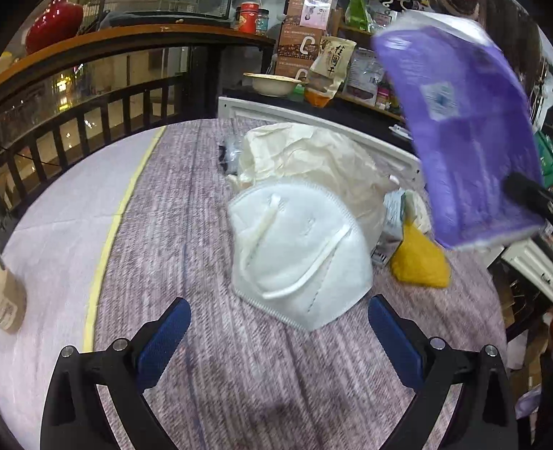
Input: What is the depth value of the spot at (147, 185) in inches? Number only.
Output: 10
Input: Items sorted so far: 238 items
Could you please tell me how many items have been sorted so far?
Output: 238 items
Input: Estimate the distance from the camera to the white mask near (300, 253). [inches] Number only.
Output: 6
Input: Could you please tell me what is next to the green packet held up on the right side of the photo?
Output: That packet is purple, not green.
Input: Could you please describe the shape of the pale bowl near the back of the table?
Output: The bowl is round with a wide, open top.
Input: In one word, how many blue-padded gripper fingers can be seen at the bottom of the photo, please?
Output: Two
